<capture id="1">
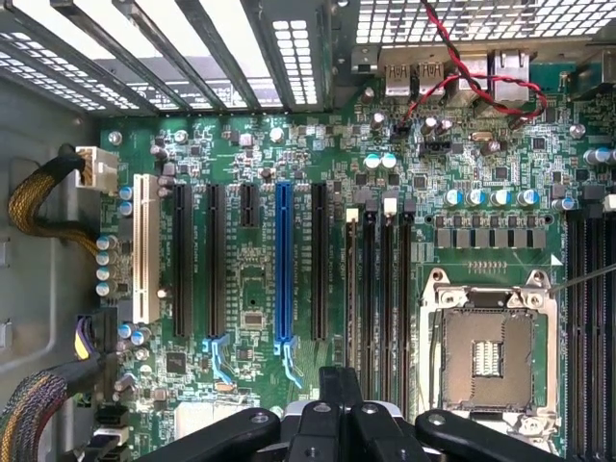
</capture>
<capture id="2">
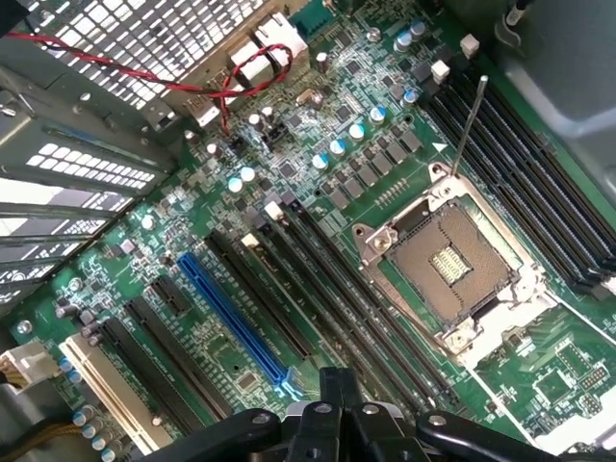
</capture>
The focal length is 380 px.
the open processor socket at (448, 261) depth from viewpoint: 21.7 cm.
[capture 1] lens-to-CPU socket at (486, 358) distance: 21.6 cm.
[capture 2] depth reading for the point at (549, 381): 21.7 cm.
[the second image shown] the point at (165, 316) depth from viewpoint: 22.6 cm.
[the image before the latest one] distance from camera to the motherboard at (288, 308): 21.6 cm.
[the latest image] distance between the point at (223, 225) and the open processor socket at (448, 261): 13.2 cm.
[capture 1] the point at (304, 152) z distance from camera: 22.5 cm.
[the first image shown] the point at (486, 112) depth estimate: 21.2 cm.
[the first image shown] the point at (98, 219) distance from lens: 23.3 cm.
